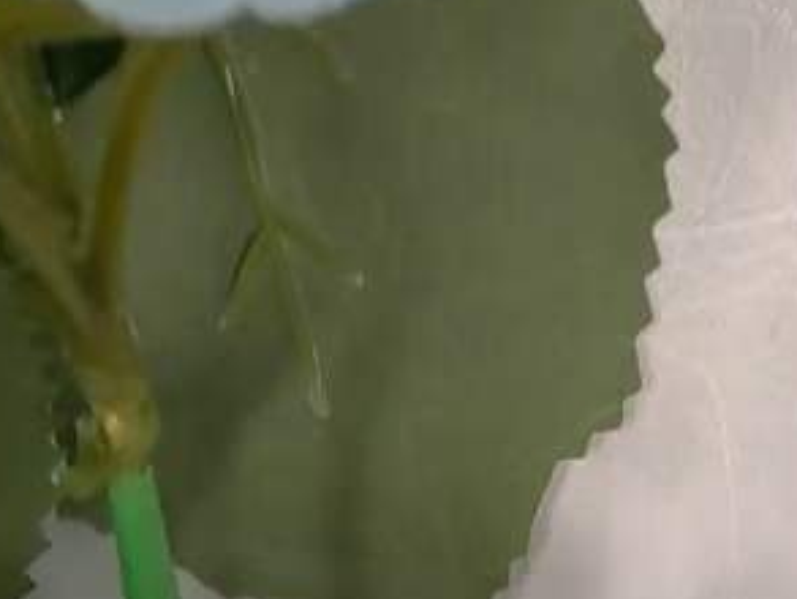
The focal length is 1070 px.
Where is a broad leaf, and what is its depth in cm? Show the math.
Position in the image: (499, 172)
Endpoints: (142, 335), (654, 250)
Span in the image = √((654 - 142)² + (335 - 250)²) = 519 px
True span ≈ 5.4 cm
Distance = focal length × true span / span in the image = 1070 × 5.4 / 519 = 11.1 cm
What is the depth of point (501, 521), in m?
0.117
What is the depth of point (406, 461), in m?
0.115
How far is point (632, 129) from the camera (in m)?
0.107
